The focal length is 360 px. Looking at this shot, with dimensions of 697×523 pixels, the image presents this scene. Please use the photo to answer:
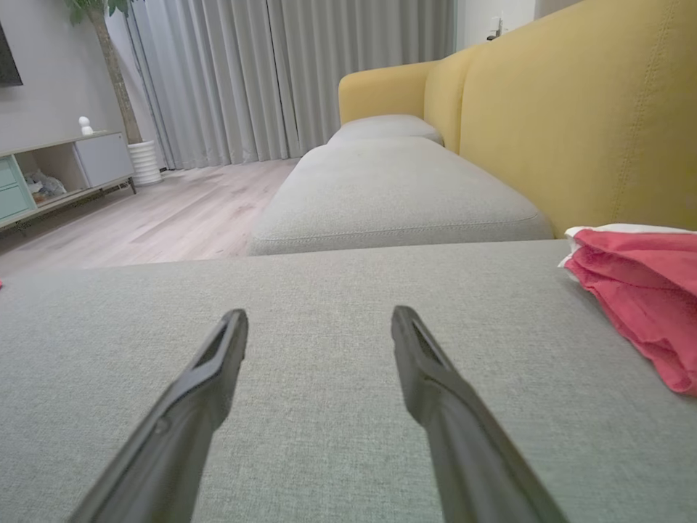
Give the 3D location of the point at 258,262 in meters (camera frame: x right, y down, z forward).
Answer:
(-0.114, 0.001, 0.445)

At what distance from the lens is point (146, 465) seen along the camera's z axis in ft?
0.179

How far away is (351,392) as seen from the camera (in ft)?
0.728

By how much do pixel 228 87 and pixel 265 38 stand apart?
557 mm

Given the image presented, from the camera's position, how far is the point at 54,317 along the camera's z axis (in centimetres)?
33.6

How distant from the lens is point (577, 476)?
17.3 cm

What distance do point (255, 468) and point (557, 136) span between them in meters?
0.739

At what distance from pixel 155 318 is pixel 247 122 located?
3.704 metres

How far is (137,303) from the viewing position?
1.144 ft

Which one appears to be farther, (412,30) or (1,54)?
(412,30)

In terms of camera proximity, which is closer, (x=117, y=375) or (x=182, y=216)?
(x=117, y=375)

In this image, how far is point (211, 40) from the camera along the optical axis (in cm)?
334.7

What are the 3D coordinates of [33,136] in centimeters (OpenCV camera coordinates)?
(-216.2, -86.8, 228.5)

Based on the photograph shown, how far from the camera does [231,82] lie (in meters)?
3.484

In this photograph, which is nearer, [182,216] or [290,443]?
[290,443]

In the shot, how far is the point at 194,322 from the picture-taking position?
30.6 cm

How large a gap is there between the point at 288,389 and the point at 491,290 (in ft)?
0.661

